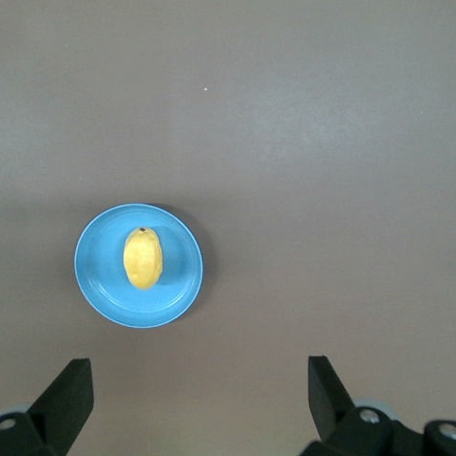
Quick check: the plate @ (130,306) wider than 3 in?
yes

